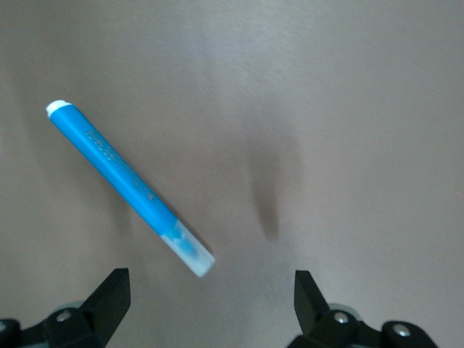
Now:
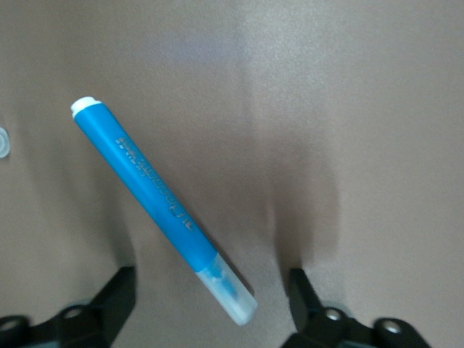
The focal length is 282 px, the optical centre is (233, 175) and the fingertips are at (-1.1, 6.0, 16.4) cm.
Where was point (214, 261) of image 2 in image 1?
[175, 225]
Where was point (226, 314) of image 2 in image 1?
[189, 269]
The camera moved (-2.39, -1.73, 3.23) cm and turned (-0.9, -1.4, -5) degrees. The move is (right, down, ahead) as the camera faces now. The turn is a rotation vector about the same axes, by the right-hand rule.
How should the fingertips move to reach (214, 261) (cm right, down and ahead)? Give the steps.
Match in image 1: (175, 225)
Lens distortion: small
Without the rotation = (175, 225) rotated by (0.9, 1.4, 5) degrees = (178, 215)
Disparity in y = 215 − 261 = -46 px
Pixels from centre = 215 − 175 = 40 px
Depth = (focal length × move down − pixels from centre × move ahead) / disparity = (282 × (-1.73) − 40 × 3.23) / (-46) = (-487.86 − 129.2) / (-46) = -617.06 / (-46) = 13.4 cm
Right of the camera = (x − centre x) × depth / focal length = (214 − 233) × 13.4 / 282 = -0.9 cm
Down from the camera = (y − centre y) × depth / focal length = (261 − 175) × 13.4 / 282 = 4.1 cm
Offset = (right, down, depth) − fingertips = (-0.9, 4.1, 13.4) − (-1.1, 6.0, 16.4) = (0.2, -1.9, -3.0) cm
Is that point where the fingertips would close? no
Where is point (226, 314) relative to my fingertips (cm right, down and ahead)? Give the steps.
Match in image 1: (189, 269)
Lens distortion: small
Without the rotation = (189, 269) rotated by (0.9, 1.4, 5) degrees = (188, 260)
Disparity in y = 260 − 314 = -54 px
Pixels from centre = 260 − 175 = 85 px
Depth = (focal length × move down − pixels from centre × move ahead) / disparity = (282 × (-1.73) − 85 × 3.23) / (-54) = (-487.86 − 274.55) / (-54) = -762.41 / (-54) = 14.1 cm
Right of the camera = (x − centre x) × depth / focal length = (226 − 233) × 14.1 / 282 = -0.4 cm
Down from the camera = (y − centre y) × depth / focal length = (314 − 175) × 14.1 / 282 = 6.9 cm
Offset = (right, down, depth) − fingertips = (-0.4, 6.9, 14.1) − (-1.1, 6.0, 16.4) = (0.7, 0.9, -2.3) cm
Is that point where the fingertips would close? yes
